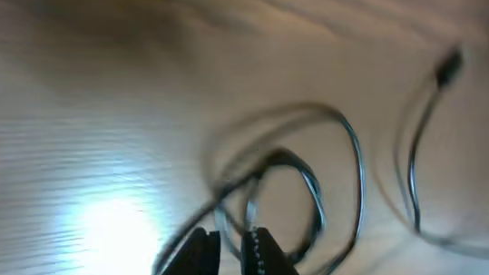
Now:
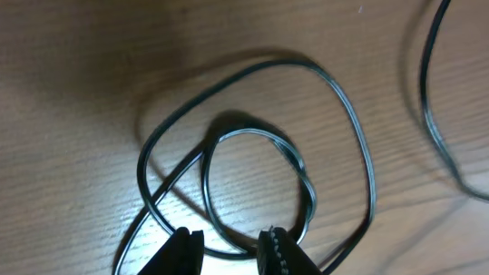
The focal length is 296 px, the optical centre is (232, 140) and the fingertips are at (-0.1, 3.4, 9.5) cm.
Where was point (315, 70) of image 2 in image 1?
[344, 124]
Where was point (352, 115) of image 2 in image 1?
[360, 159]
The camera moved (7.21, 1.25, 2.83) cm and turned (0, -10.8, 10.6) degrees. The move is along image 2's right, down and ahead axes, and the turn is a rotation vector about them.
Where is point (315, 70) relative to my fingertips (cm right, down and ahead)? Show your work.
Same point in image 1: (344, 124)
Lens distortion: small
Without the rotation = (344, 124) rotated by (0, 10.8, -10.6) degrees = (408, 95)
Shift in x = 408 - 315 = 93 px
Pixels from centre = 408 - 232 = 176 px
Depth = (focal length · move right - pixels from centre · move ahead) / shift = (296 · 7.21 - 176 · 2.83) / 93 = (2134.16 - 498.08) / 93 = 1636.08 / 93 = 17.6 cm
Right of the camera = (x - centre x) · depth / focal length = (315 - 232) · 17.6 / 296 = 4.9 cm
Down from the camera = (y - centre y) · depth / focal length = (70 - 140) · 17.6 / 296 = -4.2 cm
Offset = (right, down, depth) - fingertips = (4.9, -4.2, 17.6) - (-0.1, 3.4, 9.5) = (5.0, -7.6, 8.1) cm
Would the fingertips close on that exact spot? no
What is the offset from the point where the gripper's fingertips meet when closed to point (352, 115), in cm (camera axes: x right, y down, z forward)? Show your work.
Same point in image 1: (360, 159)
Lens distortion: small
Without the rotation = (360, 159) rotated by (0, 10.8, -10.6) degrees = (434, 129)
Shift in x = 434 - 352 = 82 px
Pixels from centre = 434 - 232 = 202 px
Depth = (focal length · move right - pixels from centre · move ahead) / shift = (296 · 7.21 - 202 · 2.83) / 82 = (2134.16 - 571.66) / 82 = 1562.5 / 82 = 19.1 cm
Right of the camera = (x - centre x) · depth / focal length = (352 - 232) · 19.1 / 296 = 7.7 cm
Down from the camera = (y - centre y) · depth / focal length = (115 - 140) · 19.1 / 296 = -1.6 cm
Offset = (right, down, depth) - fingertips = (7.7, -1.6, 19.1) - (-0.1, 3.4, 9.5) = (7.8, -5.0, 9.6) cm
Would the fingertips close on that exact spot? no
